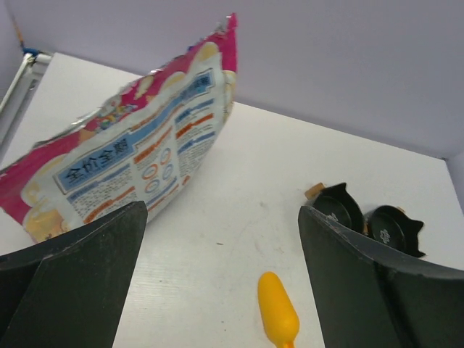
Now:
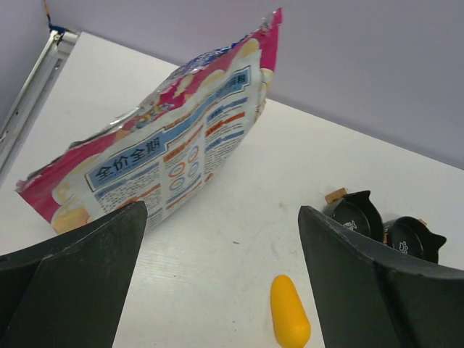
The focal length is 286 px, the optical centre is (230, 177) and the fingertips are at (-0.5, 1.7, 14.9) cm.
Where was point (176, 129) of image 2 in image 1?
[143, 130]
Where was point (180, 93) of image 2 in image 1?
[141, 94]
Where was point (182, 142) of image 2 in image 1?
[151, 143]
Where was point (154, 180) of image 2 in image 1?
[128, 182]
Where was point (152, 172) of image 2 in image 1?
[124, 174]
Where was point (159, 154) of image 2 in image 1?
[129, 155]
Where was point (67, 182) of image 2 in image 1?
[35, 183]
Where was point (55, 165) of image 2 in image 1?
[20, 164]
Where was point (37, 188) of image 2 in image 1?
[4, 188]
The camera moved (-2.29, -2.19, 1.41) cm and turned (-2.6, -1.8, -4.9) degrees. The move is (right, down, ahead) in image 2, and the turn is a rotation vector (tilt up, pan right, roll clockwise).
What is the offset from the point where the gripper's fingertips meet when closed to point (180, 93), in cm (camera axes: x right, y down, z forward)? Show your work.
In image 1: (141, 94)
Lens distortion: small
Without the rotation = (141, 94) rotated by (2.6, 1.8, 4.9) degrees = (157, 74)
Disparity in x = 157 - 180 = -23 px
Pixels from centre = 157 - 230 = -73 px
Depth = (focal length * move right - pixels from centre * move ahead) / disparity = (286 * (-2.29) - (-73) * 1.41) / (-23) = (-654.94 - (-102.93)) / (-23) = -552.01 / (-23) = 24.0 cm
Right of the camera = (x - centre x) * depth / focal length = (180 - 230) * 24.0 / 286 = -4.2 cm
Down from the camera = (y - centre y) * depth / focal length = (93 - 177) * 24.0 / 286 = -7.0 cm
Offset = (right, down, depth) - fingertips = (-4.2, -7.0, 24.0) - (-0.5, 1.7, 14.9) = (-3.7, -8.7, 9.1) cm
Between the fingers? no
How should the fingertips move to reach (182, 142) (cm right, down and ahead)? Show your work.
In image 1: (151, 143)
Lens distortion: small
Without the rotation = (151, 143) rotated by (2.6, 1.8, 4.9) degrees = (164, 124)
Disparity in x = 164 - 182 = -18 px
Pixels from centre = 164 - 230 = -66 px
Depth = (focal length * move right - pixels from centre * move ahead) / disparity = (286 * (-2.29) - (-66) * 1.41) / (-18) = (-654.94 - (-93.06)) / (-18) = -561.88 / (-18) = 31.2 cm
Right of the camera = (x - centre x) * depth / focal length = (182 - 230) * 31.2 / 286 = -5.2 cm
Down from the camera = (y - centre y) * depth / focal length = (142 - 177) * 31.2 / 286 = -3.8 cm
Offset = (right, down, depth) - fingertips = (-5.2, -3.8, 31.2) - (-0.5, 1.7, 14.9) = (-4.7, -5.5, 16.3) cm
Between the fingers? no
